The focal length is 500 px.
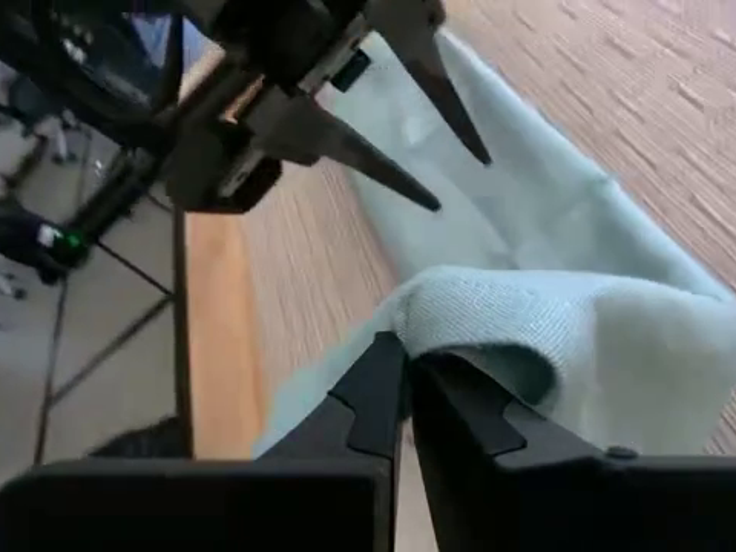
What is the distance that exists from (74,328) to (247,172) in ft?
10.50

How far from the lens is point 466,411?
70mm

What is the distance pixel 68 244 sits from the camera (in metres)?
0.69

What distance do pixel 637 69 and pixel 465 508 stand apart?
0.28 m

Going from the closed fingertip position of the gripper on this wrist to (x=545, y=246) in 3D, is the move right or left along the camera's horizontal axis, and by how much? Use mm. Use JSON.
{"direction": "right", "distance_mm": 82}

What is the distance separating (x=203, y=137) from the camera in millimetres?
223

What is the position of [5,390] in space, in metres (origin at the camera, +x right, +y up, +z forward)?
(-2.091, -0.659, 2.850)

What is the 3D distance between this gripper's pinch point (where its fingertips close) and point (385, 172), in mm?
140

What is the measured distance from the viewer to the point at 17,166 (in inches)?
137.56

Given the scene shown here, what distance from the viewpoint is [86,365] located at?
2622 mm

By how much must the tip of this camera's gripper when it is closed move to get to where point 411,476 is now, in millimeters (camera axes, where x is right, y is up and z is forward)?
(11, -85, 148)

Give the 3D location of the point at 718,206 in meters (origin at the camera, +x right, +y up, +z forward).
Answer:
(0.156, 0.031, 0.217)

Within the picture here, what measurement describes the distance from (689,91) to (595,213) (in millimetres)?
78

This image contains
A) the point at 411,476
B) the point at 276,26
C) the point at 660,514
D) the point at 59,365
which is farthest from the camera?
the point at 59,365

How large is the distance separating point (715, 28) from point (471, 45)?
0.16m

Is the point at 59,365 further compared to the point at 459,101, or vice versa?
the point at 59,365

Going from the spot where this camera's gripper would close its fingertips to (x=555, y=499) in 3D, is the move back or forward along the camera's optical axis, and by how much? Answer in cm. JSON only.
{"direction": "back", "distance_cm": 6.7}

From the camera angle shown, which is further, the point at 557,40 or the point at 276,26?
the point at 557,40

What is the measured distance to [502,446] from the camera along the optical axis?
0.198 feet

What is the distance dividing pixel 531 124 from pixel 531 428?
0.866ft

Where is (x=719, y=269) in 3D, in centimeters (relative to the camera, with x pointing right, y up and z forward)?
(14.9, 0.3, 20.7)

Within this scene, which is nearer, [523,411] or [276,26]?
[523,411]

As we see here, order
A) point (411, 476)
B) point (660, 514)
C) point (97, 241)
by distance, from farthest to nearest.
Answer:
point (97, 241) > point (411, 476) > point (660, 514)

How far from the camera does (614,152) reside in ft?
0.85

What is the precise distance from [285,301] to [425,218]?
129mm

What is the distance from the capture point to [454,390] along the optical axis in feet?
0.25

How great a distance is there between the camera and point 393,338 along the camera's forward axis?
10.2cm
